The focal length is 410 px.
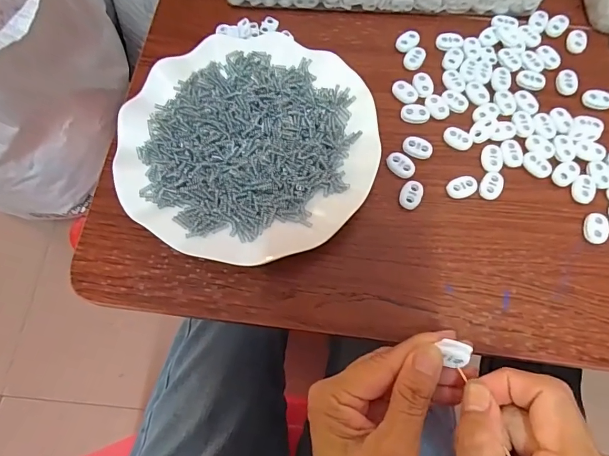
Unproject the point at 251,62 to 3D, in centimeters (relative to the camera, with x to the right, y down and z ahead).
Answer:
(-4.2, -13.1, 32.6)

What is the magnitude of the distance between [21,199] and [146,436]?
1.578 ft

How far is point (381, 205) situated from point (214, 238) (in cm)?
12.2

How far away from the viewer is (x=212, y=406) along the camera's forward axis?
1.124 feet

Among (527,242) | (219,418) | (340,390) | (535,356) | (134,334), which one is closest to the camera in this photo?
(340,390)

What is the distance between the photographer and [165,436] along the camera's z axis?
0.339m

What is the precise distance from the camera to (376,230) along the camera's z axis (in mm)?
296

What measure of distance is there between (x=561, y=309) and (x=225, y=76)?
0.978 feet

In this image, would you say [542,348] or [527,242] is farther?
[527,242]

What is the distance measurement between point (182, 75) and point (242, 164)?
0.298ft

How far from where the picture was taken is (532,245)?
0.296 metres

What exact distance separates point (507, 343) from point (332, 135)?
0.611 feet

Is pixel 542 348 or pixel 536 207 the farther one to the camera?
pixel 536 207

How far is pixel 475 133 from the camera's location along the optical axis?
0.320 m

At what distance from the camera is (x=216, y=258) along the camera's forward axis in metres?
0.271

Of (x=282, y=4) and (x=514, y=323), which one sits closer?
(x=514, y=323)

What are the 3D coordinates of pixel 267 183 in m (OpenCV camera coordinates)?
(-0.026, -0.032, 0.293)

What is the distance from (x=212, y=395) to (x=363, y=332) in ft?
0.495

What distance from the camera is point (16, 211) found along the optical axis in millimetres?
687

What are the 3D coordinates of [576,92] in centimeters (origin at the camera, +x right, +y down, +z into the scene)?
(22.1, -11.0, 33.4)

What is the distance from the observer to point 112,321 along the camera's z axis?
1057mm

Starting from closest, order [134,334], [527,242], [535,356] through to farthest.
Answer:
[535,356], [527,242], [134,334]

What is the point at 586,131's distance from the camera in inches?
12.53
